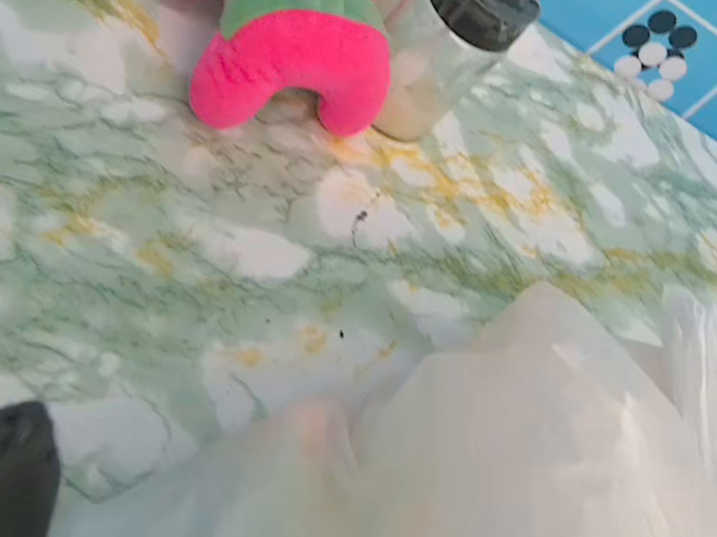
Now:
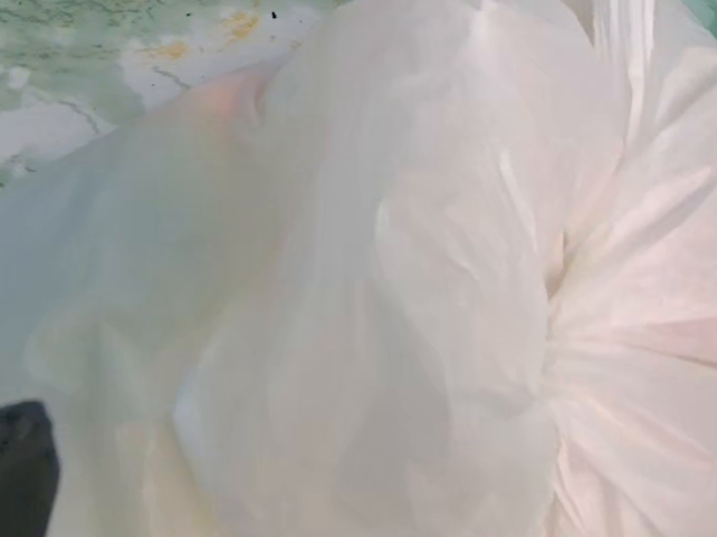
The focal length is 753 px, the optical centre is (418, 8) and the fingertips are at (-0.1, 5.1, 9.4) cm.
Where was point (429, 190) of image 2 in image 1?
out of view
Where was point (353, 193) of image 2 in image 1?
out of view
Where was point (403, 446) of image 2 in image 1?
out of view
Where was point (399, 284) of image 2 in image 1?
out of view
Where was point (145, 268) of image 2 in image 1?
out of view
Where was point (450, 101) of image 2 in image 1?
[612, 501]
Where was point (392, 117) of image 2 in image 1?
[561, 508]
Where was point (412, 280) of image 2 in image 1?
out of view
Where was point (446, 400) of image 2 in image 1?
out of view
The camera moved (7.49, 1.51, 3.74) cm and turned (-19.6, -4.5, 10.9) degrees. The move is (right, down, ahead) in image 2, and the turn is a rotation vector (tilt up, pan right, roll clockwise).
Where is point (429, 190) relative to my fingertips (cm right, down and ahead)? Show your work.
Match in image 1: out of view, so can't triangulate
Estimated depth ≈ 16.9 cm
Right of the camera ≈ 0.3 cm
Down from the camera ≈ 3.8 cm
From the fingertips = (right, down, depth) − fingertips = (0.3, 3.8, 16.9) − (-0.1, 5.1, 9.4) = (0.4, -1.3, 7.5) cm
Between the fingers? no
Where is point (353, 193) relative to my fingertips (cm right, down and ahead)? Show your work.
Match in image 1: out of view, so can't triangulate
Estimated depth ≈ 17.1 cm
Right of the camera ≈ -1.5 cm
Down from the camera ≈ 4.0 cm
From the fingertips = (right, down, depth) − fingertips = (-1.5, 4.0, 17.1) − (-0.1, 5.1, 9.4) = (-1.4, -1.1, 7.7) cm
Between the fingers? no
